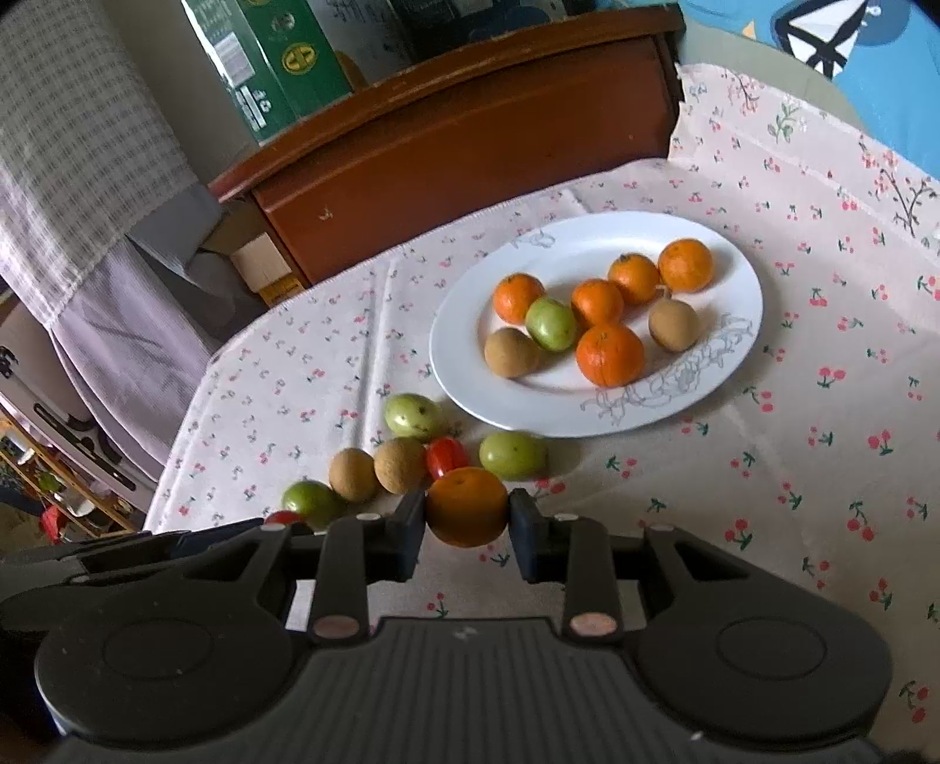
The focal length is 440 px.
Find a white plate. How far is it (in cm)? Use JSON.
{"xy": [465, 359], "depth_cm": 25.8}
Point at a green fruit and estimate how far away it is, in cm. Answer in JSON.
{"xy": [551, 324], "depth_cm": 22.6}
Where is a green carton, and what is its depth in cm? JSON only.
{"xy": [271, 65], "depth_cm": 28.3}
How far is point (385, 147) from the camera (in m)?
0.361
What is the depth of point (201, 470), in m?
0.311
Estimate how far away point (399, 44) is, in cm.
45.7
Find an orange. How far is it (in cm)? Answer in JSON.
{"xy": [466, 506], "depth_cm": 13.3}
